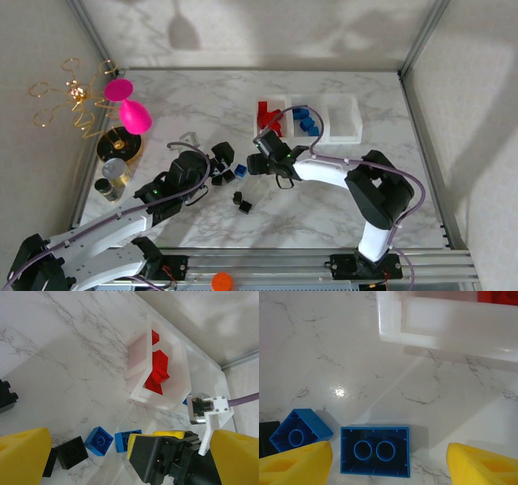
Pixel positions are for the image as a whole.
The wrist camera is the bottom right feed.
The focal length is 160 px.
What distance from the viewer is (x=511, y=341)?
0.277 feet

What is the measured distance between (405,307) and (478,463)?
8.5 centimetres

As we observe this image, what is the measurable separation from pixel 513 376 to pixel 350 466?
0.134 metres

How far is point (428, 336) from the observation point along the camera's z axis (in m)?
0.096

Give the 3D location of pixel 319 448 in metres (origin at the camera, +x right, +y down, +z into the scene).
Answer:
(-0.035, 0.030, 0.080)

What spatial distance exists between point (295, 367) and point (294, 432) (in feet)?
0.213

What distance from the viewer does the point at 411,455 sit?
0.123 meters

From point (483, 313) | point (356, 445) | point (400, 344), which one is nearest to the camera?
point (483, 313)

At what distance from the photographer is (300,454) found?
2.90 inches

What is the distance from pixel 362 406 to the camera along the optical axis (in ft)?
0.441

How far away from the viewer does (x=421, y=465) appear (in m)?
0.120

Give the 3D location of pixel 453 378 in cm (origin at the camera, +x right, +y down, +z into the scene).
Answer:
(5.0, -0.9, 12.3)

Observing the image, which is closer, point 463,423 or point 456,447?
point 456,447

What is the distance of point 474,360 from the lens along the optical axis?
0.121m

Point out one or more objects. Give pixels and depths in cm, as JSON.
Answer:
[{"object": "smaller blue brick", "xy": [300, 434], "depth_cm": 12.4}, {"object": "blue two-hole brick", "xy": [375, 450], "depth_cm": 11.1}, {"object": "containers", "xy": [453, 325], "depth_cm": 8.9}]

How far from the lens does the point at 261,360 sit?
0.527 feet

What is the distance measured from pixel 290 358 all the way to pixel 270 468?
11.8cm

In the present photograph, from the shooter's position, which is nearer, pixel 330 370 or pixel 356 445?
pixel 356 445
